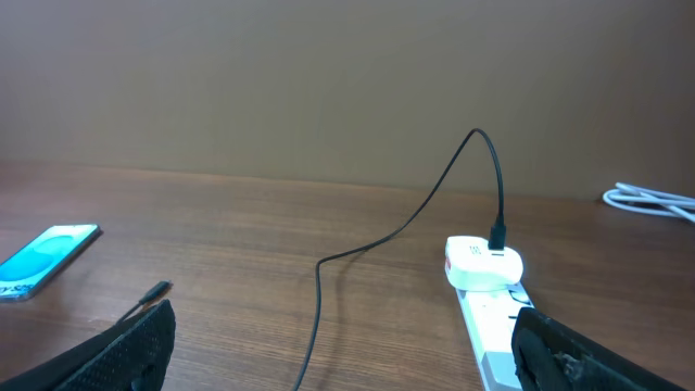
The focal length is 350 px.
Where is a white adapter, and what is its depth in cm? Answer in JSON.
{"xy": [483, 269], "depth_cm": 33.0}
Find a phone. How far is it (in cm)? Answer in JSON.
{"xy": [29, 267], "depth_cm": 40.4}
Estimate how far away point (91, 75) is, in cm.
64.3
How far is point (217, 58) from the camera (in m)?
0.589
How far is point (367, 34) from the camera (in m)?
0.534
